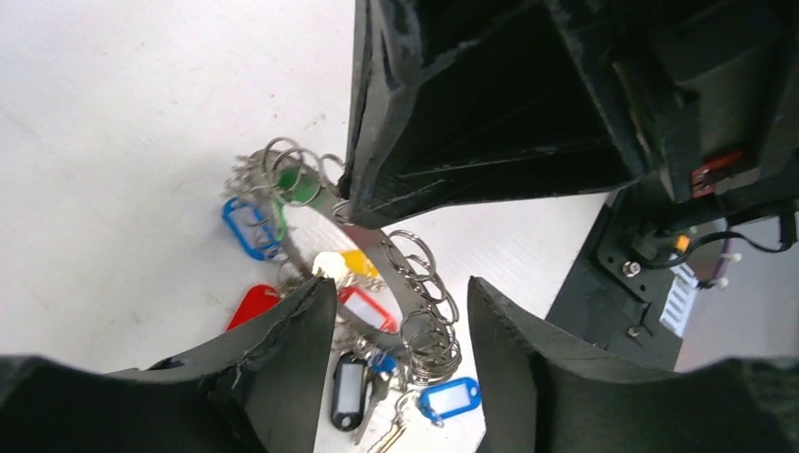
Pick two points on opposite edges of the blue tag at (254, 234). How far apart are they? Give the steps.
True size: about 5.0 cm
Opposite edges: (230, 199), (271, 258)
Size in the image = sqrt((271 - 230)^2 + (258 - 199)^2) = 72 px
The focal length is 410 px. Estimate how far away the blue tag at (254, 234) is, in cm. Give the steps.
Distance from the camera = focal length * true size / size in the image = 410 * 5.0 / 72 = 28.5 cm
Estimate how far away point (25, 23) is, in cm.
27.1
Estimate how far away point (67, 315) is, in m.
0.239
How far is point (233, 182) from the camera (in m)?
0.286
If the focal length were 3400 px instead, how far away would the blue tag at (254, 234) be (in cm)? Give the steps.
Distance from the camera = focal length * true size / size in the image = 3400 * 5.0 / 72 = 236.1 cm
